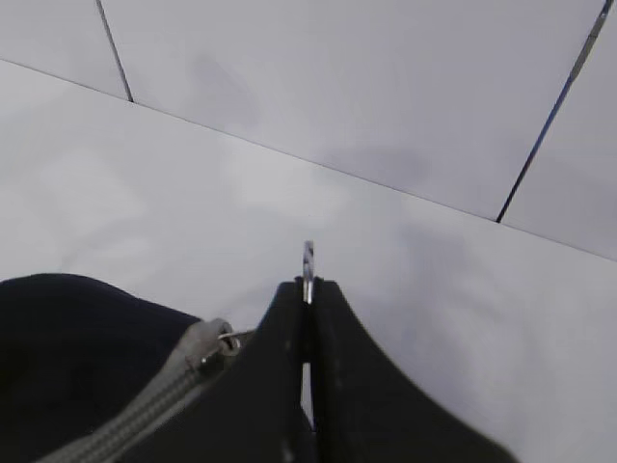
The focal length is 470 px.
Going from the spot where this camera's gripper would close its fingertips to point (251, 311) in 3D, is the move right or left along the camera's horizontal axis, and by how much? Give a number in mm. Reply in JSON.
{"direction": "left", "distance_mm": 45}

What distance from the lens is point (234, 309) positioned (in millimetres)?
364

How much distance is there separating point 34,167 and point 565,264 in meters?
0.494

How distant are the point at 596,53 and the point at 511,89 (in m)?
0.056

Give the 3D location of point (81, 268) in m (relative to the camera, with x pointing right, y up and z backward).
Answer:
(-0.187, -0.045, -0.388)

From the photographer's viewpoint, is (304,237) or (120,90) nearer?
(304,237)

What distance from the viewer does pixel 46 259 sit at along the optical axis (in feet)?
1.293

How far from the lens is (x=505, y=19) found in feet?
1.021

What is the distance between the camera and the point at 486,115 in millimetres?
365

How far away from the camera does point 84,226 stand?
41.8 cm

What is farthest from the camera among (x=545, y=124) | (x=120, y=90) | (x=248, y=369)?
(x=120, y=90)

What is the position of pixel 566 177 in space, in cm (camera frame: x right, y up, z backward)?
(20.1, 2.9, -37.5)

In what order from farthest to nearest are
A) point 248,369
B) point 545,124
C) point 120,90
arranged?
point 120,90 → point 545,124 → point 248,369

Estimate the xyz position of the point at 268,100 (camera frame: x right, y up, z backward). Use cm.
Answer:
(-4.0, 10.7, -45.0)

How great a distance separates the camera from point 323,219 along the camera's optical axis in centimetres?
42.5

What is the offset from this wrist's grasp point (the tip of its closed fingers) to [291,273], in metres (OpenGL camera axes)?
(-0.014, -0.023, -0.265)

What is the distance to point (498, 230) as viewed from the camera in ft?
1.375

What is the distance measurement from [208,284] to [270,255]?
56 mm

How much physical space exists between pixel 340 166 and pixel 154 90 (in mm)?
219

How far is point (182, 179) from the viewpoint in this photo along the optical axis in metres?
0.457

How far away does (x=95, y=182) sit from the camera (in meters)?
0.454

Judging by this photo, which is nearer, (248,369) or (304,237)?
(248,369)

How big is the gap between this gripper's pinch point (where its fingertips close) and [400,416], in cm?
5.7

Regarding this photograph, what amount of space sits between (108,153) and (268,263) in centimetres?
21.7

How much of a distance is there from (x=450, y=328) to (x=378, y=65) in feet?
0.690

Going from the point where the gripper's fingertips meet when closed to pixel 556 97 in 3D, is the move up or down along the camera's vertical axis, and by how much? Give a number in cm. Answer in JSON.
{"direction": "up", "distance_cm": 10.6}

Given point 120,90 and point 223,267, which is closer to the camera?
point 223,267
